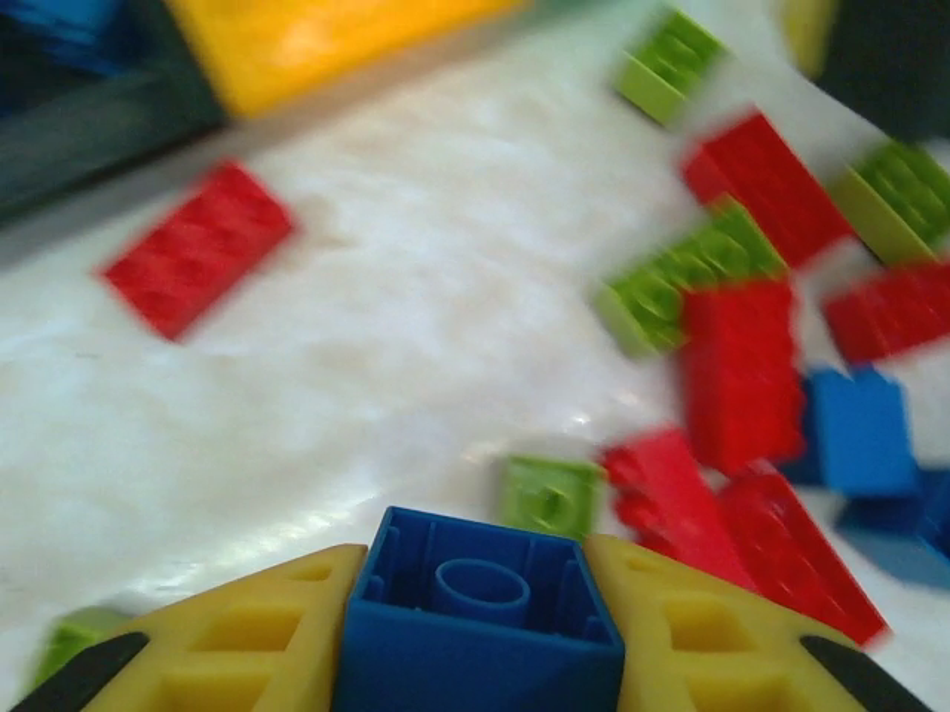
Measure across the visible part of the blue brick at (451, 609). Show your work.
True size ~ 3.0 cm
Edges: (348, 609), (606, 609)
Size in the image = 606 - 348 = 258 px
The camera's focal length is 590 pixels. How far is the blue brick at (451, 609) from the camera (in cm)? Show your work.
Distance = focal length * true size / size in the image = 590 * 3.0 / 258 = 6.9 cm
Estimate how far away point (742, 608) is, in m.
0.069
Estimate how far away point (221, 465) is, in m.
0.208
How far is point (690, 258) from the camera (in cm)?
21.5
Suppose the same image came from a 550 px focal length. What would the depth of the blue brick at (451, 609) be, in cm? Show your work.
Distance = focal length * true size / size in the image = 550 * 3.0 / 258 = 6.4 cm
